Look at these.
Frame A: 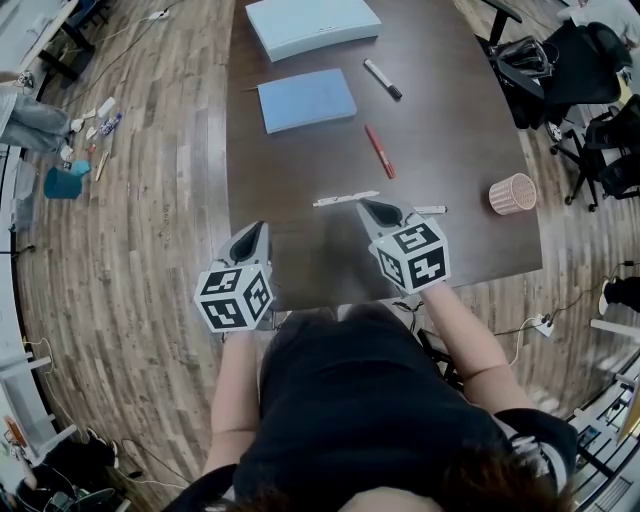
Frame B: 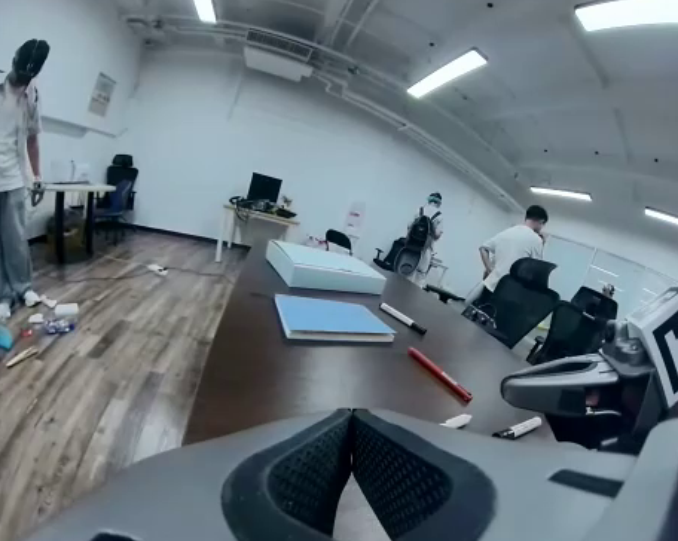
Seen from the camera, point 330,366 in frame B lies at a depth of 1.0 feet.
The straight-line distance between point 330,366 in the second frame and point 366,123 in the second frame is 14.1 feet.
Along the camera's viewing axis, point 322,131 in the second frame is 11.4 feet out.
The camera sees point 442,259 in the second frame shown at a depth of 15.6 feet.
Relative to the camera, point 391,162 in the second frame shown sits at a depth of 12.8 feet.
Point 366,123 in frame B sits 11.8 feet from the camera.
